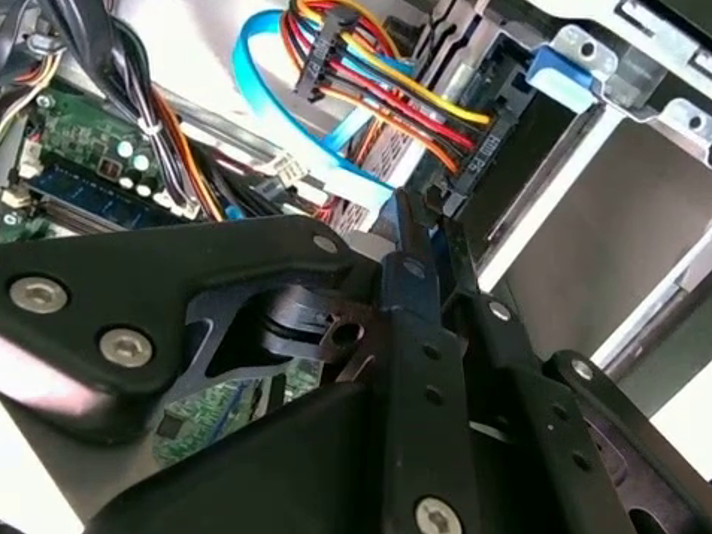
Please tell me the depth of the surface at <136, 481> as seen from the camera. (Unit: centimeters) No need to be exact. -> 7
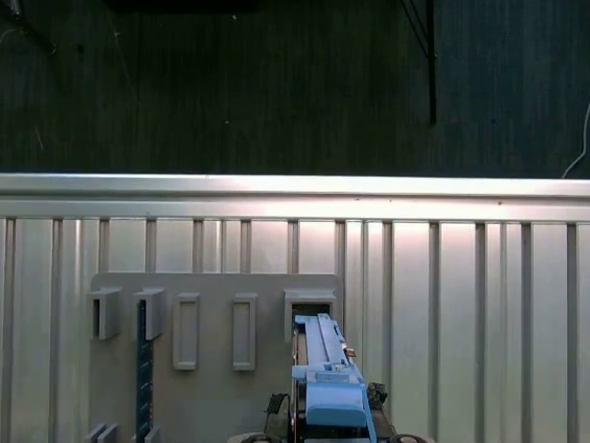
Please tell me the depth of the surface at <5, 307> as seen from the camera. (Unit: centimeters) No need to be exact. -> 34
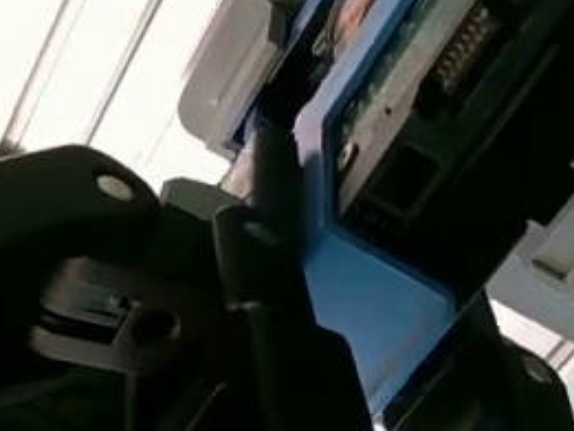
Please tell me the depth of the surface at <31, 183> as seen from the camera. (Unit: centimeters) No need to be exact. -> 10
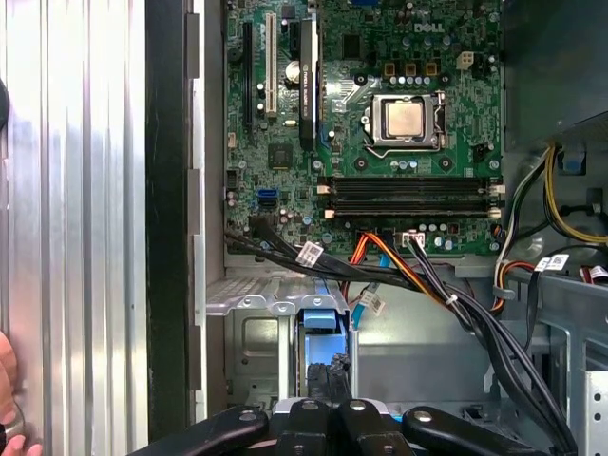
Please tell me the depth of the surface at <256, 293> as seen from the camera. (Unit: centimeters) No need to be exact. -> 23
